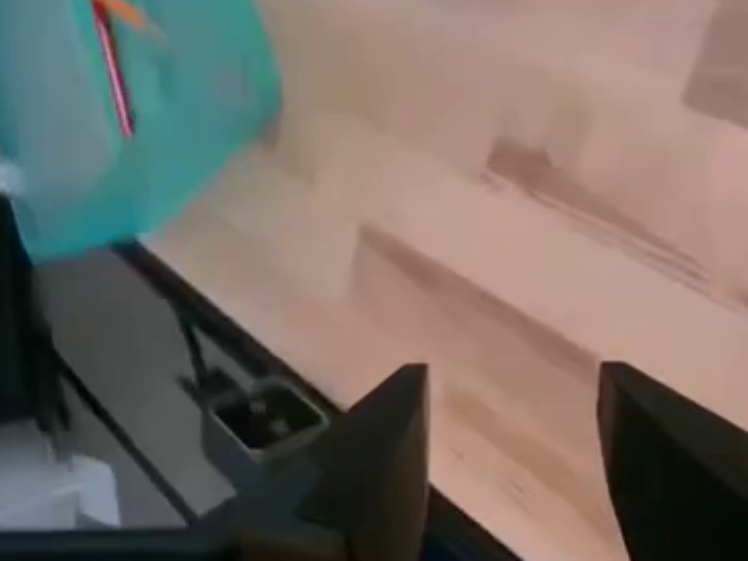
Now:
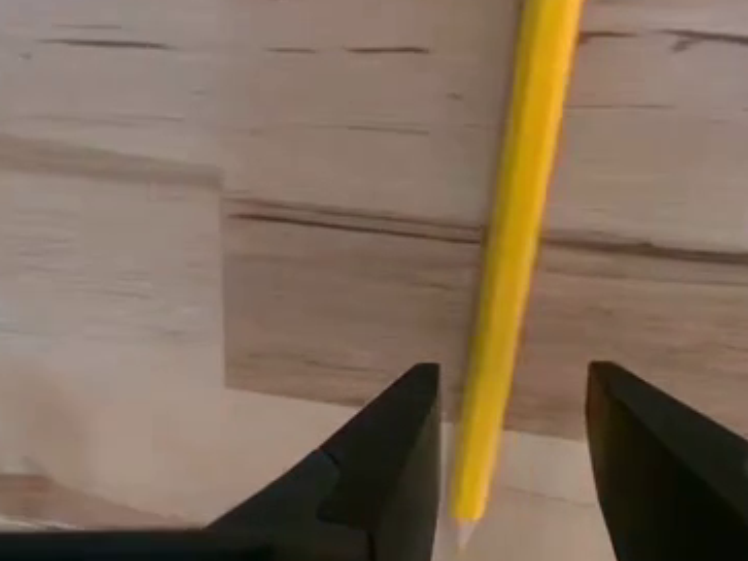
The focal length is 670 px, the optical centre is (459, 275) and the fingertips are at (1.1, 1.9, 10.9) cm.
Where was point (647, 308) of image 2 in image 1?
out of view
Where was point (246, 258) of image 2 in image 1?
[730, 18]
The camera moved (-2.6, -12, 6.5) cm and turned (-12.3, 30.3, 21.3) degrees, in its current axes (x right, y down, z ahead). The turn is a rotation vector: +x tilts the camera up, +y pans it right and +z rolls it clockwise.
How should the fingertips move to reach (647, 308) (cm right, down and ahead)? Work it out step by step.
Match in image 1: out of view, so can't triangulate
Estimated depth ≈ 11.7 cm
Right of the camera = (x − centre x) × depth ÷ focal length = (647 − 459) × 11.7 ÷ 670 = 3.3 cm
Down from the camera = (y − centre y) × depth ÷ focal length = (308 − 275) × 11.7 ÷ 670 = 0.6 cm
From the fingertips = (right, down, depth) − fingertips = (3.3, 0.6, 11.7) − (1.1, 1.9, 10.9) = (2.2, -1.3, 0.8) cm
Between the fingers? maybe
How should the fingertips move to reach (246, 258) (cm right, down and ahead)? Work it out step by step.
Match in image 1: (730, 18)
Lens distortion: small
With the camera's turn undone = (730, 18) rotated by (12.3, -30.3, -21.3) degrees = (228, -176)
Shift in y = -176 − 258 = -434 px
Pixels from centre = -176 − 275 = -451 px
Depth = (focal length × move down − pixels from centre × move ahead) ÷ shift = (670 × (-12) − (-451) × 6.5) ÷ (-434) = (-8040 − (-2931.5)) ÷ (-434) = -5108.5 ÷ (-434) = 11.8 cm
Right of the camera = (x − centre x) × depth ÷ focal length = (246 − 459) × 11.8 ÷ 670 = -3.8 cm
Down from the camera = (y − centre y) × depth ÷ focal length = (258 − 275) × 11.8 ÷ 670 = -0.3 cm
From the fingertips = (right, down, depth) − fingertips = (-3.8, -0.3, 11.8) − (1.1, 1.9, 10.9) = (-4.9, -2.2, 0.9) cm
Between the fingers? no
